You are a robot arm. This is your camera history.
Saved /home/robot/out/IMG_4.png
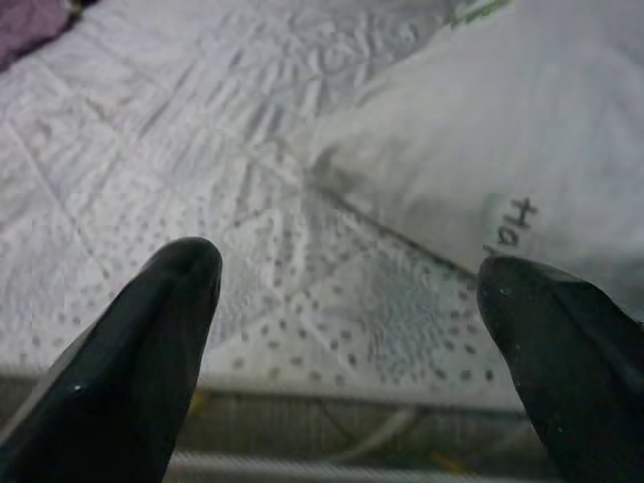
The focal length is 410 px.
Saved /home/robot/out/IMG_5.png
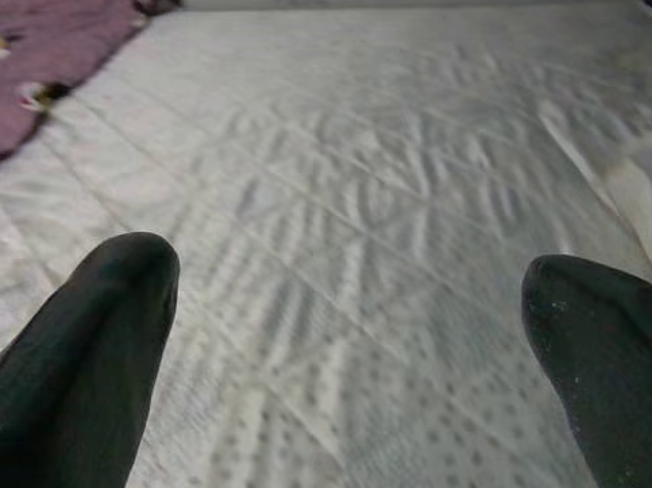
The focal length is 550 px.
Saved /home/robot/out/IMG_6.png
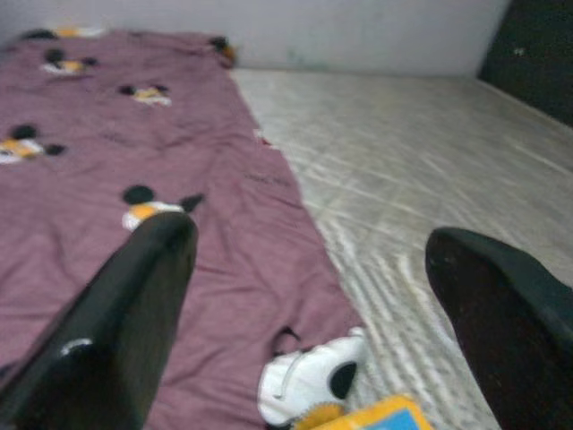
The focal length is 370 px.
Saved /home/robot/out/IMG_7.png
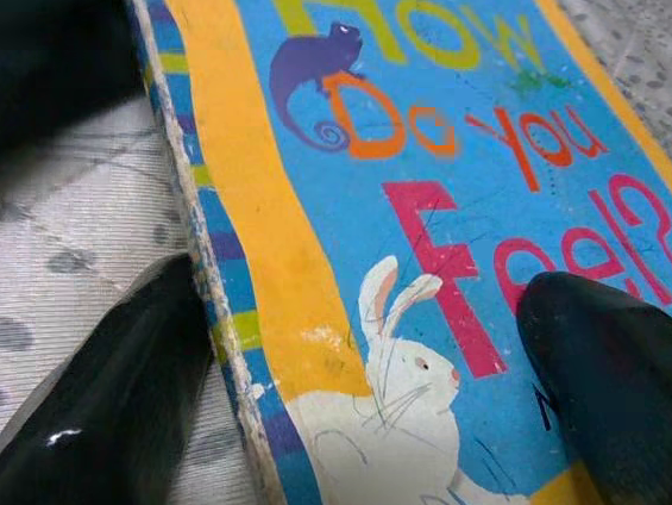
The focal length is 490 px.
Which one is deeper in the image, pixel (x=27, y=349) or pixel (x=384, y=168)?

pixel (x=384, y=168)

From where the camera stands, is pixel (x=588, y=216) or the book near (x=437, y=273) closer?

book near (x=437, y=273)

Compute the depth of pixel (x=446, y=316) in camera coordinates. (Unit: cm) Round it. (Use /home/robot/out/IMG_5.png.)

49

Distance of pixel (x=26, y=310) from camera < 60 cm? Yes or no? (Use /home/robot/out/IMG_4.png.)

yes

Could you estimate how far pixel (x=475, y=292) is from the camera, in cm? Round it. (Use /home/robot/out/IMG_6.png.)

8

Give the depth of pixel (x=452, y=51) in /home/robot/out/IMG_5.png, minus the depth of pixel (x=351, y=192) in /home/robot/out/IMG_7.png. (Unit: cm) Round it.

91

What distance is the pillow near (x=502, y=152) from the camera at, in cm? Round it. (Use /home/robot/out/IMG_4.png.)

27

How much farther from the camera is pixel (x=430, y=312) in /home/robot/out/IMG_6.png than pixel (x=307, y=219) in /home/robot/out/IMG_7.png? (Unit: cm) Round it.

43

